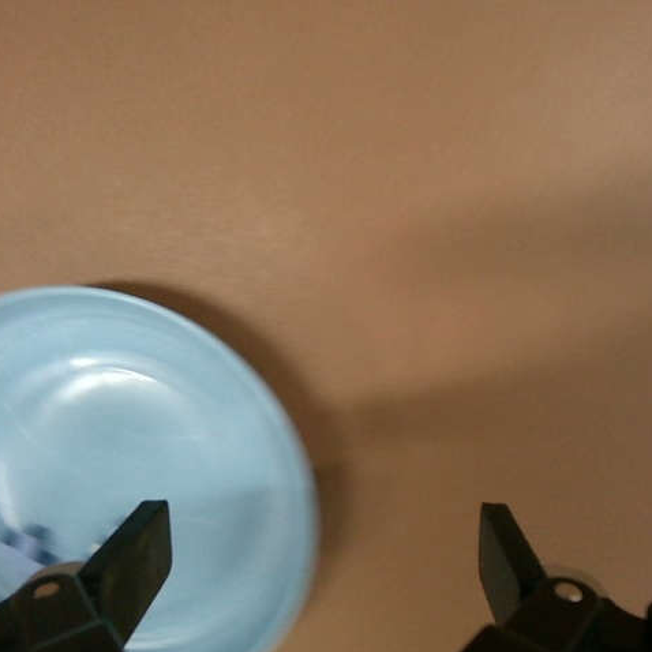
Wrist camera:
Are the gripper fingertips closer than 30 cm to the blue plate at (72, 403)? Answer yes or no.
Yes

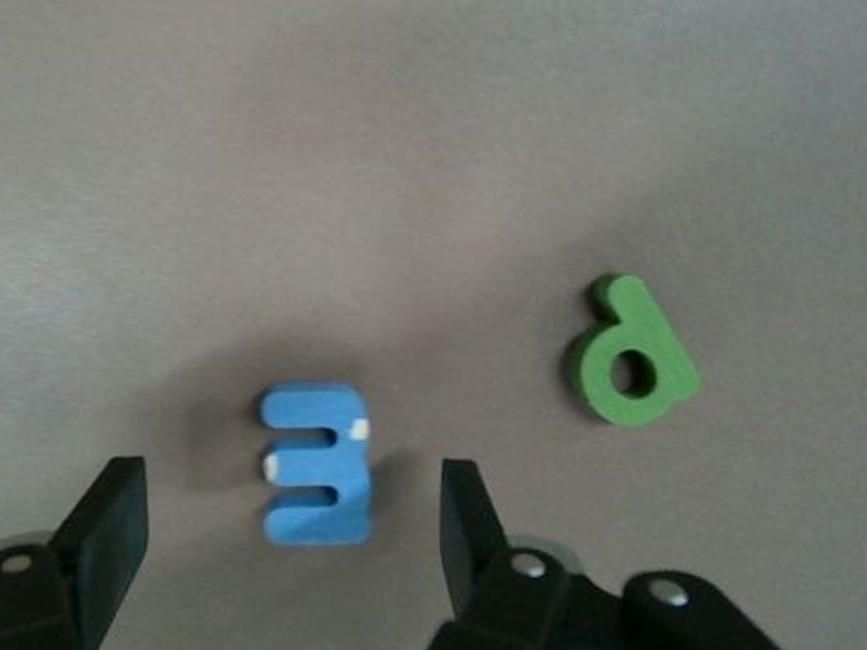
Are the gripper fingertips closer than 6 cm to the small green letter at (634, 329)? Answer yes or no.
No

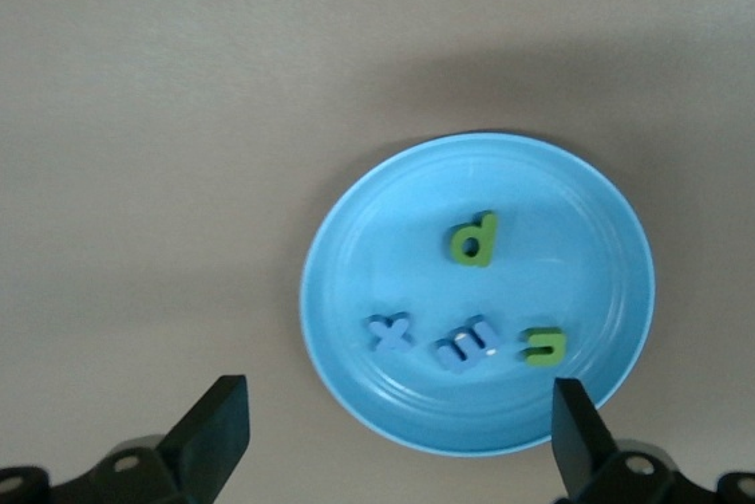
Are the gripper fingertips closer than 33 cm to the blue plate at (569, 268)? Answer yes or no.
Yes

